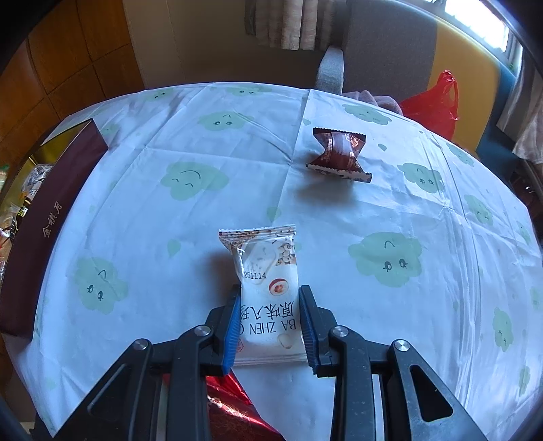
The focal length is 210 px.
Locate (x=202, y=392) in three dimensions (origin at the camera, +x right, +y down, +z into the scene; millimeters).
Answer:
(-21, 49, 49)

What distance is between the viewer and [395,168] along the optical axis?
0.599ft

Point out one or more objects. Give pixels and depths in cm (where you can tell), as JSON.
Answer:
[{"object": "white snack packet", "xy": [268, 288], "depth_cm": 11.3}, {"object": "tablecloth", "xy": [407, 210], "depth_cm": 15.8}, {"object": "red foil snack", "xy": [234, 410], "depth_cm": 7.4}, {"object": "chair", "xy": [390, 54]}, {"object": "red plastic bag", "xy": [438, 102]}, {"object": "brown wrapped snack", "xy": [339, 154], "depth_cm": 15.1}]

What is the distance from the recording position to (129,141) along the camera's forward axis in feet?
0.665

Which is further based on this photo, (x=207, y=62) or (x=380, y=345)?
(x=207, y=62)

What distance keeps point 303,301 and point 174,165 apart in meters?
0.172

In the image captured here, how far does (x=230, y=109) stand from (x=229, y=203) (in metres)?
0.158

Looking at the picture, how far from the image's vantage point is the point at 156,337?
11.0cm

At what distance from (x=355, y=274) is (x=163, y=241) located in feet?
0.463

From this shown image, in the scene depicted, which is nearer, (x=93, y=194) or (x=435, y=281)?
(x=435, y=281)

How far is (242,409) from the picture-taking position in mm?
77

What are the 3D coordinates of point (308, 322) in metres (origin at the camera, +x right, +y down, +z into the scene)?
(0.017, 0.038, 0.087)

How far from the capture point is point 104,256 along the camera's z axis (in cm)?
13.5

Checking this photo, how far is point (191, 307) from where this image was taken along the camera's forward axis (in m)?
0.121

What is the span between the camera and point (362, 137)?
6.71 inches

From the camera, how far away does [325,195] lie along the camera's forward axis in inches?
6.46

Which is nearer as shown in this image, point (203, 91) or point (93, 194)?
point (93, 194)

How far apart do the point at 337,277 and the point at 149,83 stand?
1.929 metres
